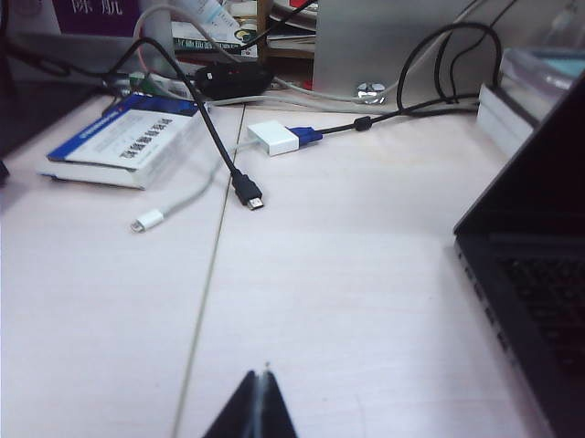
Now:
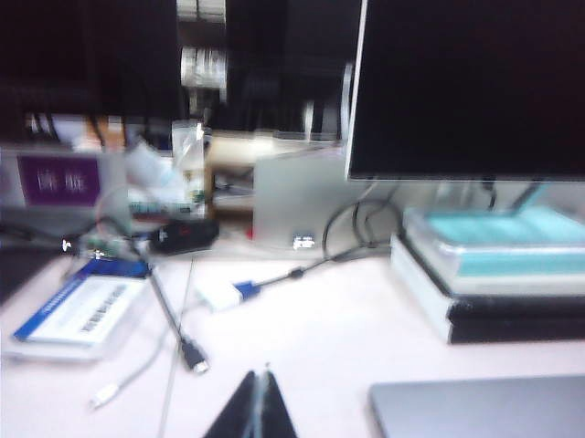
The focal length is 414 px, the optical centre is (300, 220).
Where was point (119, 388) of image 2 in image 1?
[165, 215]
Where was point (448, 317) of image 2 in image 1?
hidden
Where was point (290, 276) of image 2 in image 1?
[356, 126]
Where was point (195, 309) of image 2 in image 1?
[248, 151]
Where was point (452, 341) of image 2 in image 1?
hidden
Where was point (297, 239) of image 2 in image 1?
[364, 88]
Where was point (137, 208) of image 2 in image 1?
[180, 45]
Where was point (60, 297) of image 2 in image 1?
[99, 125]
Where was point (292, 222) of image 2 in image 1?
[359, 68]
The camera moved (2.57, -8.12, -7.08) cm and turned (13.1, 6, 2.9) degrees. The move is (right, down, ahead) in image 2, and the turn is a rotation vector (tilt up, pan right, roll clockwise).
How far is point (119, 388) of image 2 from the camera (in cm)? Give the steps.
Match in image 1: (165, 215)
Lens distortion: small
Without the rotation = (165, 215) rotated by (-13.1, -6, -2.9) degrees = (113, 322)
Parallax in y = 322 - 388 = -66 px
Pixels from centre = 322 - 220 = 102 px
Depth = (focal length × move down - pixels from centre × move ahead) / parallax = (414 × (-8.12) - 102 × (-7.08)) / (-66) = (-3361.68 - (-722.16)) / (-66) = -2639.52 / (-66) = 40.0 cm
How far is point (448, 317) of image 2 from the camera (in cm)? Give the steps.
Match in image 1: hidden, so can't triangulate
Estimated depth ≈ 50.2 cm
